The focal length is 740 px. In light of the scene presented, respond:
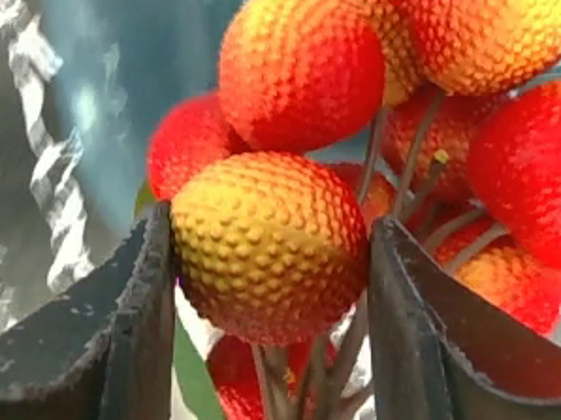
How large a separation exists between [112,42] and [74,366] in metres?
0.31

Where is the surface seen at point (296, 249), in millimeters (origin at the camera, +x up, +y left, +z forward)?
(-7, -3, 134)

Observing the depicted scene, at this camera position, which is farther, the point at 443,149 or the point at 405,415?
the point at 443,149

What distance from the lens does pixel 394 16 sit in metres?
0.18

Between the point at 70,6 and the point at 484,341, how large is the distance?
0.27 m

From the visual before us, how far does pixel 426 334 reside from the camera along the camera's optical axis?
0.298 feet

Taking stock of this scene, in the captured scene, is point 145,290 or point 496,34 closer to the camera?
point 145,290

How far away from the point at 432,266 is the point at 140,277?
0.04 m

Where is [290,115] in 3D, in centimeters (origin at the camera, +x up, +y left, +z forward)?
(2.0, -0.2, 15.7)

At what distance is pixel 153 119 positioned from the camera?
0.37m

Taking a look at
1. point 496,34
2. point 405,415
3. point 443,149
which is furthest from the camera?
point 443,149

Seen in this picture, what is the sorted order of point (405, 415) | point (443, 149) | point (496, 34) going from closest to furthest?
point (405, 415)
point (496, 34)
point (443, 149)

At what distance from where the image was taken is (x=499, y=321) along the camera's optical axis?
9.3 centimetres

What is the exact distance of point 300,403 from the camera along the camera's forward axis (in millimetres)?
172

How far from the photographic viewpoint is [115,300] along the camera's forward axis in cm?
10.1

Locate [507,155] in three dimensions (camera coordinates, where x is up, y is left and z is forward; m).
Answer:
(0.013, -0.052, 0.168)

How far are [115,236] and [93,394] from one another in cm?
32.0

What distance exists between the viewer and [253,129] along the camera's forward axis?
0.16 metres

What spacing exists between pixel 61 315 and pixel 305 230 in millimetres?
53

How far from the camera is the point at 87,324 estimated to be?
0.303 feet

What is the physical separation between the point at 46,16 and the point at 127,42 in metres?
0.05

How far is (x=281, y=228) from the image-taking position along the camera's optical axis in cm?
13.5
